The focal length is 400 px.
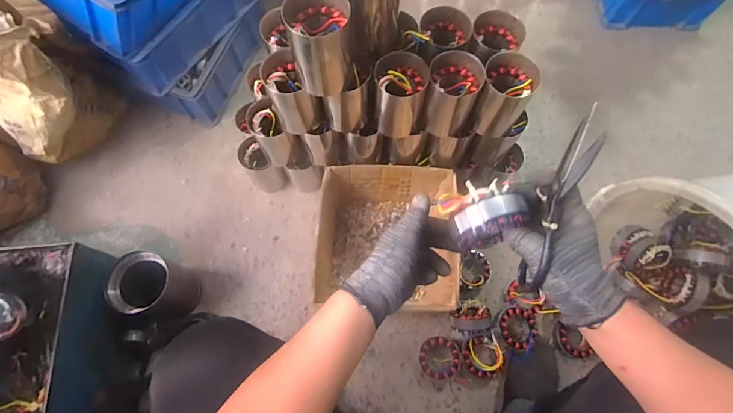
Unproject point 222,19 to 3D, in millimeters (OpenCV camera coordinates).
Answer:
(-363, -473, 1003)

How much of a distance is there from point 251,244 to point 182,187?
0.239 m

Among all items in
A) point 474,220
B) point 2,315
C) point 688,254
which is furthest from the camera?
point 688,254

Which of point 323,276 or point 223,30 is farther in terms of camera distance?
point 223,30

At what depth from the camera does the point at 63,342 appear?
656mm

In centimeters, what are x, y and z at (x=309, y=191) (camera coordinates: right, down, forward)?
(-14.4, -3.7, 100.2)

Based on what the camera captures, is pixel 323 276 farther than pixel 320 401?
Yes

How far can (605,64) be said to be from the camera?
109.5 centimetres

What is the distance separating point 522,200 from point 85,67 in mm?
1097

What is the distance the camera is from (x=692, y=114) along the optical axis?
1.081 meters

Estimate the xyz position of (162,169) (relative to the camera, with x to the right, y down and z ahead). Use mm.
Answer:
(-529, -96, 1026)

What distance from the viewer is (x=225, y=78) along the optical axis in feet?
3.530

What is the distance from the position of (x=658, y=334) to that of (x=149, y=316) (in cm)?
86.6

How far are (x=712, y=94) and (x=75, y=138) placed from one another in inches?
66.89

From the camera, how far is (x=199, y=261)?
933 millimetres

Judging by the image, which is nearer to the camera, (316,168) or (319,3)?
(319,3)

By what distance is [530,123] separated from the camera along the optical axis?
1.081 m

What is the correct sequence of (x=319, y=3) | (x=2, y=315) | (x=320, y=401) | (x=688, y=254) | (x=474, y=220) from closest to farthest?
(x=2, y=315) → (x=320, y=401) → (x=474, y=220) → (x=319, y=3) → (x=688, y=254)

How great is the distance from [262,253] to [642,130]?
3.503 ft

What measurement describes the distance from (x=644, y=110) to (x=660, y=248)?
1.533ft

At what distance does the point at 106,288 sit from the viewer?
2.456ft

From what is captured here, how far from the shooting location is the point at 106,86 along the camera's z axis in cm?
102.8

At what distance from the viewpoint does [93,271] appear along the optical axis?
28.47 inches
